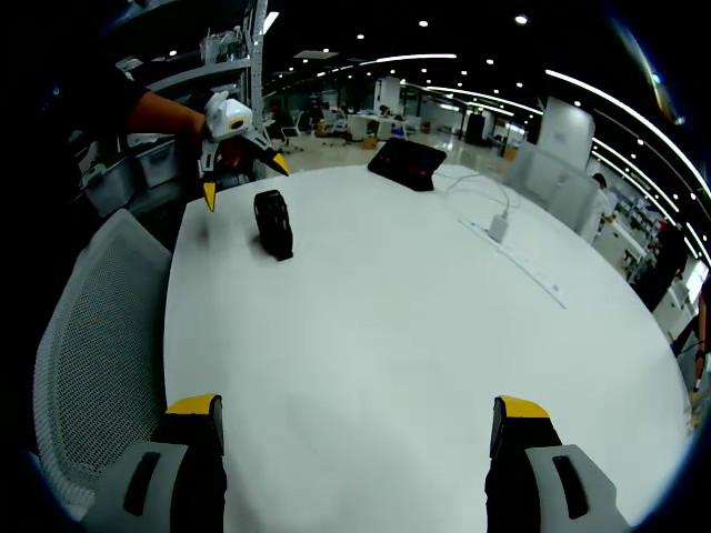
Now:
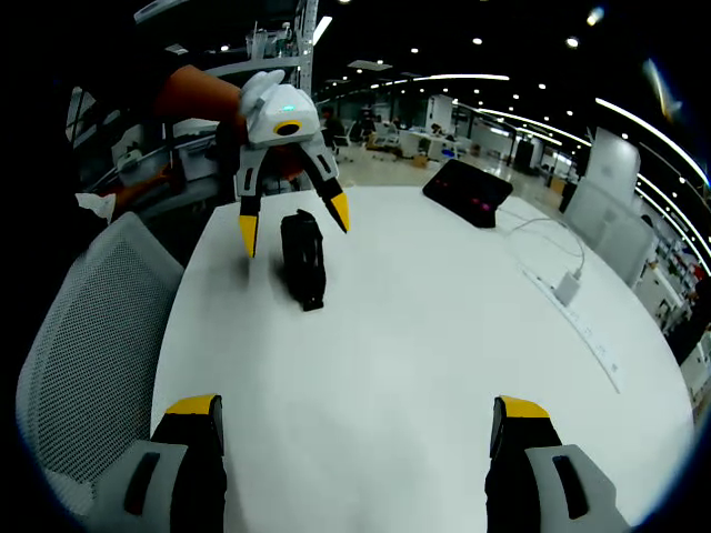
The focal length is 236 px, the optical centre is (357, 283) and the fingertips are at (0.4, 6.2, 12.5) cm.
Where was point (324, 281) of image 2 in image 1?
[292, 237]
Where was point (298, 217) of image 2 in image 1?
[267, 192]
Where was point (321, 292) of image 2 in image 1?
[290, 245]
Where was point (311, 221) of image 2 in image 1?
[277, 194]
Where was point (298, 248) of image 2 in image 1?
[271, 214]
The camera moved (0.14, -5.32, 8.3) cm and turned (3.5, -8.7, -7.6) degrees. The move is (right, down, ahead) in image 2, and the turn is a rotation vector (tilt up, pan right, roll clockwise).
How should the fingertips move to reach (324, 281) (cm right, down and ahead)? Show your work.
Same point in image 1: (292, 237)
Lens distortion: too large to triangulate
Depth by eye ≈ 27.1 cm
Right of the camera = (x − centre x) × depth ÷ focal length = (324 − 357) × 27.1 ÷ 236 = -3.8 cm
Down from the camera = (y − centre y) × depth ÷ focal length = (281 − 283) × 27.1 ÷ 236 = -0.2 cm
From the fingertips = (right, down, depth) − fingertips = (-3.8, -0.2, 27.1) − (0.4, 6.2, 12.5) = (-4.2, -6.4, 14.6) cm
Between the fingers? no
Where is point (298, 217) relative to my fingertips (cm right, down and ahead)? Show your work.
Same point in image 1: (267, 192)
Lens distortion: too large to triangulate
Depth by eye ≈ 26.6 cm
Right of the camera ≈ -7.1 cm
Down from the camera ≈ -7.9 cm
From the fingertips = (right, down, depth) − fingertips = (-7.1, -7.9, 26.6) − (0.4, 6.2, 12.5) = (-7.5, -14.1, 14.1) cm
Between the fingers? no
